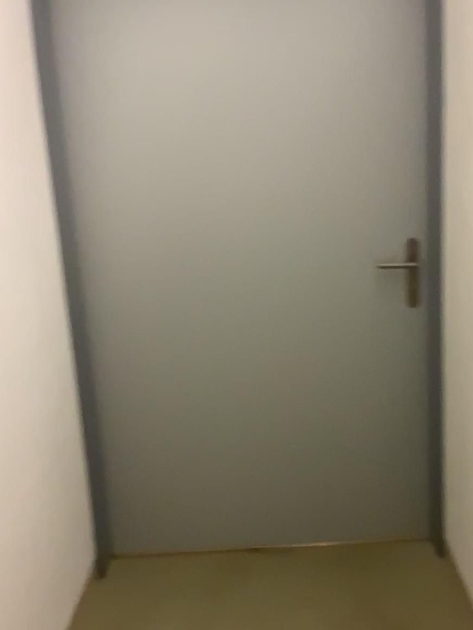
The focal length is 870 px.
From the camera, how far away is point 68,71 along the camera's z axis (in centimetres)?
276

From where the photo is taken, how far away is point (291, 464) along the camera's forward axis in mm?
3024

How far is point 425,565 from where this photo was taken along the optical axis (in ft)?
9.45

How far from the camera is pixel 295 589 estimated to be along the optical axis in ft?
9.17

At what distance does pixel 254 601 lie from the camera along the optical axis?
274cm

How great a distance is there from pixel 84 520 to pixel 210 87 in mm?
1445

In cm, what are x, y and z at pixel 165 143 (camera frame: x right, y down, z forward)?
(-22, -54, 280)

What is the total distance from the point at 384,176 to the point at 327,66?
38cm

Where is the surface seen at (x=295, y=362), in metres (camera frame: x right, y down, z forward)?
(0.20, 0.16, 2.94)

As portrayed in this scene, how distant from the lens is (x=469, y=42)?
7.58ft

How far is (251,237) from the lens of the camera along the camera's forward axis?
2852 mm

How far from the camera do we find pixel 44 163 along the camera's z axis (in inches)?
107

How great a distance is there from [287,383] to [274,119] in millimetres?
870

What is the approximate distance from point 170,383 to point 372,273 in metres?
0.78

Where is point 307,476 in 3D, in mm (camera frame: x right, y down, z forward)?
(250, 567, 3031)

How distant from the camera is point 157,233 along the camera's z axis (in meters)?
2.86
